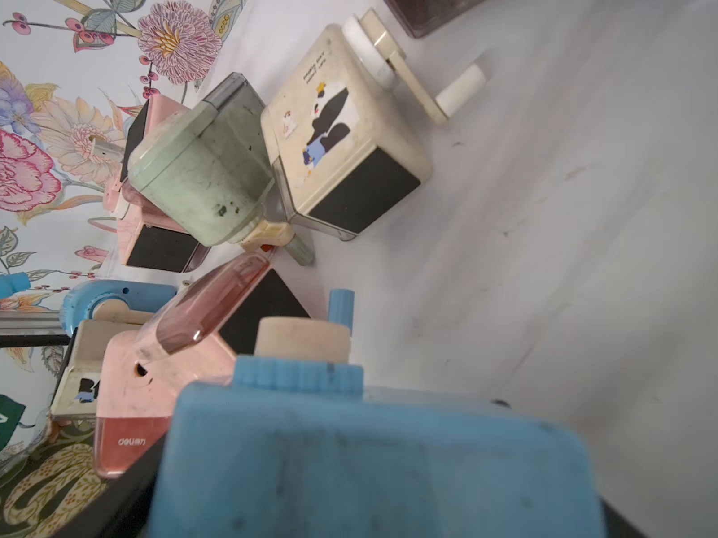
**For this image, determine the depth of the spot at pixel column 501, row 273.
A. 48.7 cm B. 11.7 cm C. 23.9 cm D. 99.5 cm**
B.

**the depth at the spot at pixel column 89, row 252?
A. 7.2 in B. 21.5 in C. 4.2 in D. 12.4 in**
B.

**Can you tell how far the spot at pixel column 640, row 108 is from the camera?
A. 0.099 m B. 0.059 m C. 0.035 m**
A.

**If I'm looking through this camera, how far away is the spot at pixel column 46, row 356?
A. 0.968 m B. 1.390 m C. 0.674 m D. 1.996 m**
C.

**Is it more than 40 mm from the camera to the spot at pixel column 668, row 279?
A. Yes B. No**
A.

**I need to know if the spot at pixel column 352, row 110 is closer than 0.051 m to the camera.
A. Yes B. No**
B.

